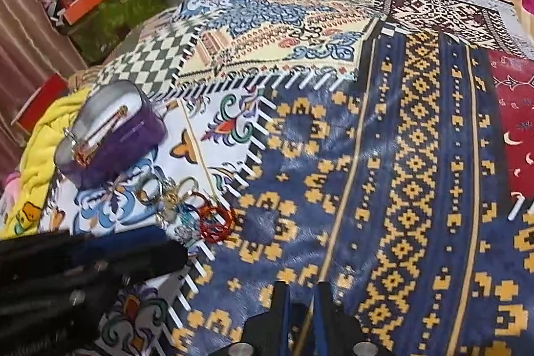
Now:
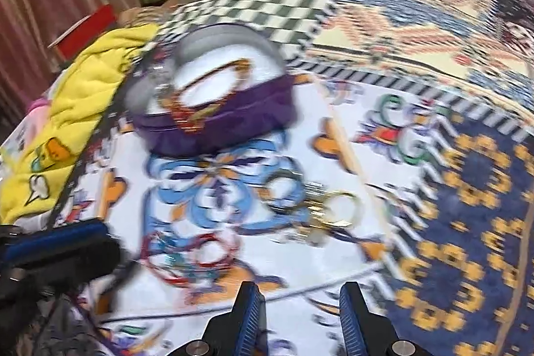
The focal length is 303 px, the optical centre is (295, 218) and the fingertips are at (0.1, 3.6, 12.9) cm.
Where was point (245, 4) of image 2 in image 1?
[136, 57]
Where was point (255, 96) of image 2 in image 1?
[121, 132]
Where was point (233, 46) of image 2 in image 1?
[121, 97]
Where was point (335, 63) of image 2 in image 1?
[193, 85]
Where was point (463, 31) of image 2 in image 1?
[297, 17]
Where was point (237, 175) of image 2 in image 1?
[124, 188]
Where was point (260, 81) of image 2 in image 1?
[126, 121]
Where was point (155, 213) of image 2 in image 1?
[80, 227]
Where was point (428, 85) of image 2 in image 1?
[250, 77]
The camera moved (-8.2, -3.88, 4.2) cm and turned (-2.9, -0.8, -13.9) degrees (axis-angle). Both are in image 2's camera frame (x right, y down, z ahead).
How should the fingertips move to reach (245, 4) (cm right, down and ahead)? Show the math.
In image 1: (136, 57)
Lens distortion: too large to triangulate
Depth by eye ≈ 22.7 cm
Right of the camera ≈ -4.6 cm
Down from the camera ≈ -19.8 cm
From the fingertips = (right, down, depth) - fingertips = (-4.6, -19.8, 22.7) - (0.1, 3.6, 12.9) = (-4.7, -23.4, 9.8) cm
Between the fingers? no
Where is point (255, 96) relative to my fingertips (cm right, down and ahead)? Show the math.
In image 1: (121, 132)
Lens distortion: too large to triangulate
Depth by eye ≈ 14.5 cm
Right of the camera ≈ -2.1 cm
Down from the camera ≈ -6.2 cm
From the fingertips = (right, down, depth) - fingertips = (-2.1, -6.2, 14.5) - (0.1, 3.6, 12.9) = (-2.2, -9.8, 1.6) cm
Between the fingers? no
